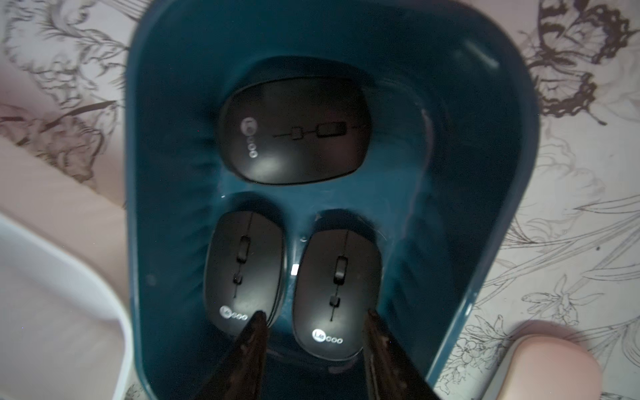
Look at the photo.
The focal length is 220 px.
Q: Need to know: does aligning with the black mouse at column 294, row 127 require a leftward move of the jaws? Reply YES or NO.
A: YES
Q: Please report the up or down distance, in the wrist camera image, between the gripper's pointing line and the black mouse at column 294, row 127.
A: Up by 2.5 inches
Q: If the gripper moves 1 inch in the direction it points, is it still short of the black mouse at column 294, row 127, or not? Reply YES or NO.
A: YES
